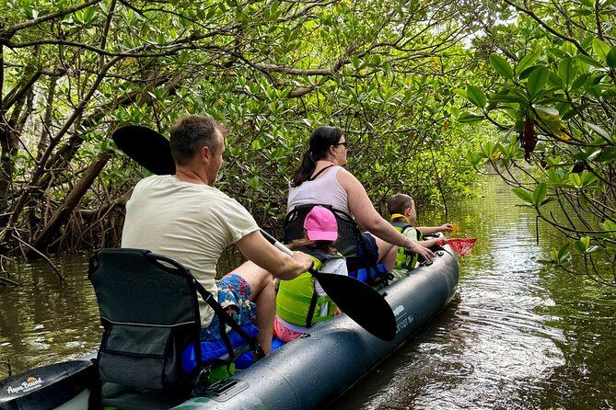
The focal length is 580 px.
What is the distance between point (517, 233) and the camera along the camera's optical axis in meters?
9.66

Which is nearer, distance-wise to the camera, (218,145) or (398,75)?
(218,145)

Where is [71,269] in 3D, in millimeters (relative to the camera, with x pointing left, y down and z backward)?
(3374, 925, -8289)

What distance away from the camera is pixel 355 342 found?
3.30 m

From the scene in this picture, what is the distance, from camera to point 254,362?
2.90m

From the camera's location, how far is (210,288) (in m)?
2.49

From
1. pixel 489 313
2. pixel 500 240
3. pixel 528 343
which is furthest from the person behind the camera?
pixel 500 240

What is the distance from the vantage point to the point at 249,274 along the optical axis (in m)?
2.92

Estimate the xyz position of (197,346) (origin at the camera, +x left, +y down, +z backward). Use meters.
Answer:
(0.45, 0.58, -2.37)

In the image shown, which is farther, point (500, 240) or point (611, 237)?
point (500, 240)

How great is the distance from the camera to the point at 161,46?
4.22 meters

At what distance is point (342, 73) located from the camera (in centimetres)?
654

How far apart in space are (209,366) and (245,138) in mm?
4193

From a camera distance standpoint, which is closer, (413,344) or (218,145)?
(218,145)

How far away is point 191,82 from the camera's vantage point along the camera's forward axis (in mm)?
6156

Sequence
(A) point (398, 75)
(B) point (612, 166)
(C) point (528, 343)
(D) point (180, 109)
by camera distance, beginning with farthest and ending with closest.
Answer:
(A) point (398, 75)
(D) point (180, 109)
(C) point (528, 343)
(B) point (612, 166)

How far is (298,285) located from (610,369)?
192 cm

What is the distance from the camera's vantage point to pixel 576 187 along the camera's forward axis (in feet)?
8.35

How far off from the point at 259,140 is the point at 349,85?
48.8 inches

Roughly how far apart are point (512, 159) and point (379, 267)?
1.62m

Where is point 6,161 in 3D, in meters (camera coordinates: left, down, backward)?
(4.39, -0.64, -8.48)

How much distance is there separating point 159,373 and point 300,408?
74cm

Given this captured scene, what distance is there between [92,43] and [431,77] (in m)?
3.98
